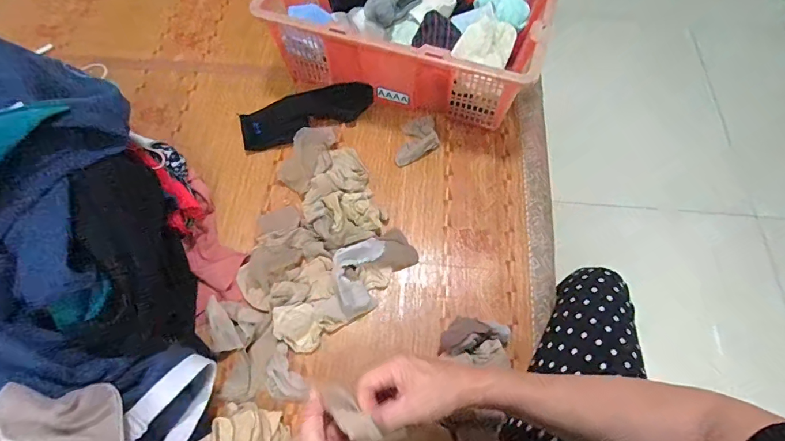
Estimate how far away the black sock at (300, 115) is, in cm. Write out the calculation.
Edge pixels: (241, 135), (373, 89)
Physical size ≈ 25.1 cm
Size in the image = √((373 - 241)² + (135 - 89)²) = 140 px
Focal length ≈ 420 px
Distance = focal length · physical size / size in the image = 420 · 25.1 / 140 = 75.3 cm
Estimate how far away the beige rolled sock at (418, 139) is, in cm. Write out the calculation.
Edge pixels: (394, 159), (439, 138)
Physical size ≈ 8.7 cm
Size in the image = √((439 - 394)² + (159 - 138)²) = 50 px
Distance = focal length · physical size / size in the image = 420 · 8.7 / 50 = 73.1 cm
